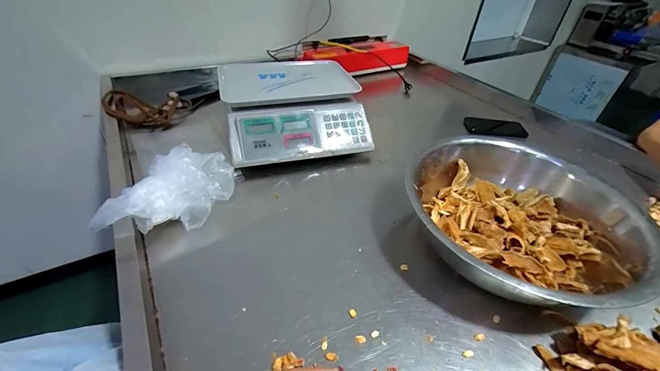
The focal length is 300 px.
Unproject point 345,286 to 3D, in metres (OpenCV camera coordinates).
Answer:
(0.023, 0.146, 0.429)

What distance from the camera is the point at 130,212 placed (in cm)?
39.6

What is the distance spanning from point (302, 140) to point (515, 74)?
3.877 ft

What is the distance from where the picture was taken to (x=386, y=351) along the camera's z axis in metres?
0.367

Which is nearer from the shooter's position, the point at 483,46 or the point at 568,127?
the point at 568,127

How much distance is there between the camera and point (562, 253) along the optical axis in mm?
447

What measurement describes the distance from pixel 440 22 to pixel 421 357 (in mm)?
986

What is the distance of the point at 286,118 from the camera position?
547mm

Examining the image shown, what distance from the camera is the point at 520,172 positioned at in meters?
0.486

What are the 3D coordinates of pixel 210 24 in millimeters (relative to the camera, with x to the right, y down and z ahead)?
(-202, -271, 500)

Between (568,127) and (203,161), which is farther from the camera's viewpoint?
(568,127)

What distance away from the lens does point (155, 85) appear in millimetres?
626

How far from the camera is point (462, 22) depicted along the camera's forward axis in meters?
1.003

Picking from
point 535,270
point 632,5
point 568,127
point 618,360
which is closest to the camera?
point 618,360

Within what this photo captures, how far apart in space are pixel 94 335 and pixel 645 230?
2.650 ft

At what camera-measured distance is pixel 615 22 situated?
45.44 inches

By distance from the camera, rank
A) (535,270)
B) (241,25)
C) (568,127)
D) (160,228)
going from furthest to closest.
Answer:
(568,127) > (241,25) > (160,228) > (535,270)

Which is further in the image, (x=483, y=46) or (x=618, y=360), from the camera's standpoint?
(x=483, y=46)

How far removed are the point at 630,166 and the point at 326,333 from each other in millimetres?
718

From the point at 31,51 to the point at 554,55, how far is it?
1.731 meters

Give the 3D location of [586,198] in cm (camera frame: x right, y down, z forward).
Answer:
(40.2, 2.1, 46.5)

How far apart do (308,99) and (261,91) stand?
0.300ft

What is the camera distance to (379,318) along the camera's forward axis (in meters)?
0.396
